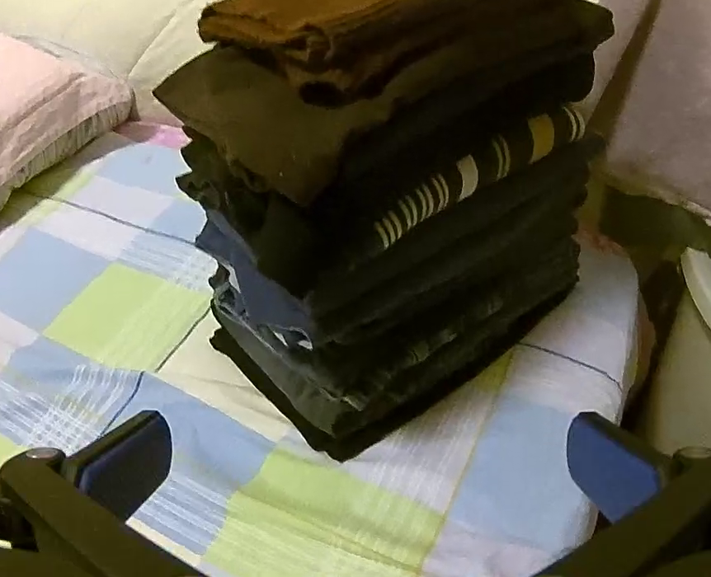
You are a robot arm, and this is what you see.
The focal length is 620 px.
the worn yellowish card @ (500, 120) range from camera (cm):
Not visible
